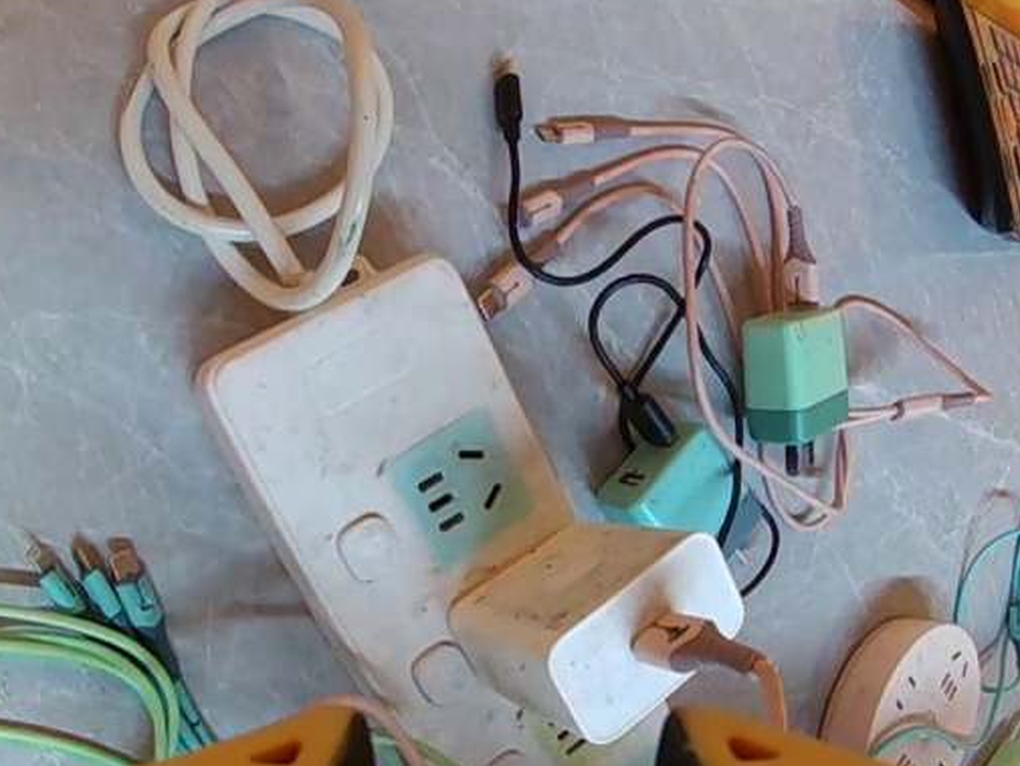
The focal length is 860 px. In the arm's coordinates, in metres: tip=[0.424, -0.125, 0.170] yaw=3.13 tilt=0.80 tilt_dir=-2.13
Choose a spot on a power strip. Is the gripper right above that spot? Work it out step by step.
Power strip: pixel (362, 449)
Where the gripper would land: (239, 565)
Offset right in the image ≈ 0.027 m
Offset up in the image ≈ 0.034 m
Image right, in the arm's axes = (cos(yaw), sin(yaw)) = (cos(3.13), sin(3.13)) = (-1.000, 0.012)
Image up, in the arm's axes = (-sin(yaw), cos(yaw)) = (-0.012, -1.000)
Move = offset right × image right + offset up × image up = 0.027 × (-1.000, 0.012) + 0.034 × (-0.012, -1.000) = (-0.027, -0.034) m
Goal = tip + move = (0.424, -0.125) + (-0.027, -0.034) = (0.397, -0.159) m
Distance to move = √((-0.027)² + (-0.034)²) = 0.043 m
Lined up (within 0.02 m)? 0.043 ≥ 0.02, so no
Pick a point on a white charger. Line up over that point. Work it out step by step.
White charger: pixel (582, 619)
Where the gripper would land: (239, 565)
Offset right in the image ≈ 0.058 m
Offset up in the image ≈ -0.003 m
Image right, in the arm's axes = (cos(yaw), sin(yaw)) = (cos(3.13), sin(3.13)) = (-1.000, 0.012)
Image up, in the arm's axes = (-sin(yaw), cos(yaw)) = (-0.012, -1.000)
Move = offset right × image right + offset up × image up = 0.058 × (-1.000, 0.012) + (-0.003) × (-0.012, -1.000) = (-0.058, 0.004) m
Goal = tip + move = (0.424, -0.125) + (-0.058, 0.004) = (0.366, -0.121) m
Distance to move = √((-0.058)² + 0.004²) = 0.058 m
Lined up before the move (within 0.02 m)? 0.058 ≥ 0.02, so no
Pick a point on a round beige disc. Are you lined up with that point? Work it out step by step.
Round beige disc: pixel (899, 680)
Where the gripper would land: (239, 565)
Offset right in the image ≈ 0.266 m
Offset up in the image ≈ -0.070 m
Image right, in the arm's axes = (cos(yaw), sin(yaw)) = (cos(3.13), sin(3.13)) = (-1.000, 0.012)
Image up, in the arm's axes = (-sin(yaw), cos(yaw)) = (-0.012, -1.000)
Move = offset right × image right + offset up × image up = 0.266 × (-1.000, 0.012) + (-0.070) × (-0.012, -1.000) = (-0.265, 0.073) m
Goal = tip + move = (0.424, -0.125) + (-0.265, 0.073) = (0.159, -0.052) m
Distance to move = √((-0.265)² + 0.073²) = 0.275 m
Lined up (within 0.02 m)? 0.275 ≥ 0.02, so no
